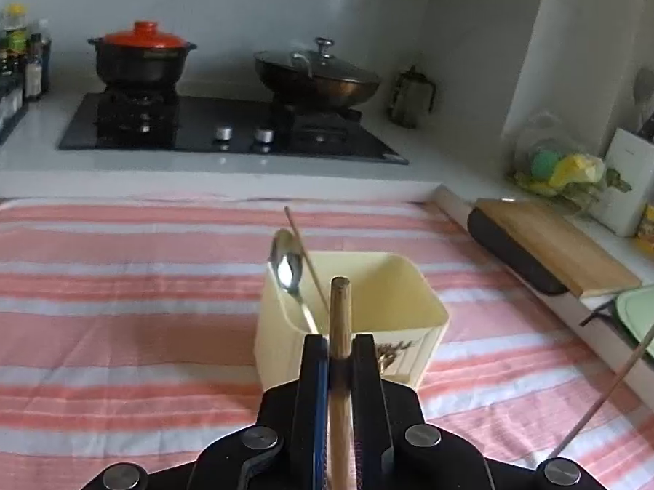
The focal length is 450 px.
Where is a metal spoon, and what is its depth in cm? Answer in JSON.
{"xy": [286, 268], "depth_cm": 42.4}
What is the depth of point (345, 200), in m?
0.870
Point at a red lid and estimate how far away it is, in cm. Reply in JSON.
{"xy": [145, 38], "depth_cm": 80.8}
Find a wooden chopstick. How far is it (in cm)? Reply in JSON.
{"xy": [340, 313], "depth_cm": 14.0}
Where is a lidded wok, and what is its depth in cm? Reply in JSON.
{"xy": [317, 75], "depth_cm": 90.0}
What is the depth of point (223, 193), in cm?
76.1
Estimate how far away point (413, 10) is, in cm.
130.4
